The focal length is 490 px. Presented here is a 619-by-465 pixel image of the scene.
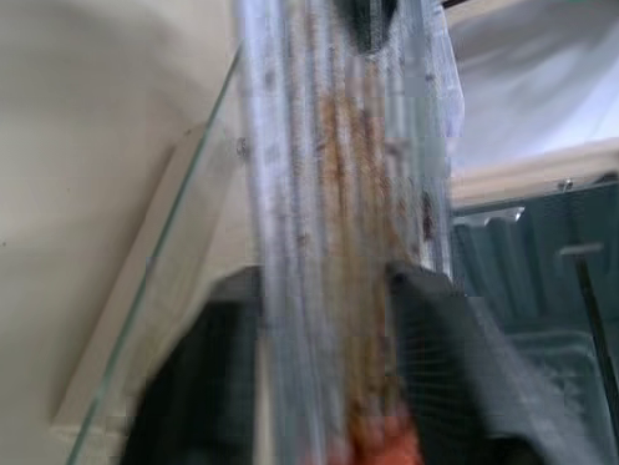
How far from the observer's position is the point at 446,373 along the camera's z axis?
6.8 centimetres

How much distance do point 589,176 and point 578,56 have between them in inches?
30.23

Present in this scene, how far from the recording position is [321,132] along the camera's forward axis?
118mm

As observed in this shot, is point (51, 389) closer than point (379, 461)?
No

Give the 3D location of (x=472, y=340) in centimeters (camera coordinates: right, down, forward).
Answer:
(2.3, 1.5, 6.8)

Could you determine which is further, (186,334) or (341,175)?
(341,175)

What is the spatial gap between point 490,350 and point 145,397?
0.157ft

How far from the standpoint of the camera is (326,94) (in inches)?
4.80

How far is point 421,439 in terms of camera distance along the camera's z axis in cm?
7.6

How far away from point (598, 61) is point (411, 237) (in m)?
0.931

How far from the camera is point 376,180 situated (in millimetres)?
136

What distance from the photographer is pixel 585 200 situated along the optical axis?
281mm

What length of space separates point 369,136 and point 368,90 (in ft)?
0.043

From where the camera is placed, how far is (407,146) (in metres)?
0.154

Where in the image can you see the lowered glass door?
(142,349)

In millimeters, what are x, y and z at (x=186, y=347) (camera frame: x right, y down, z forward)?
(-18, 17, 72)

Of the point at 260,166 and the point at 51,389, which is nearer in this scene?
the point at 260,166

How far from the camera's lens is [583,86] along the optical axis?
0.888 metres
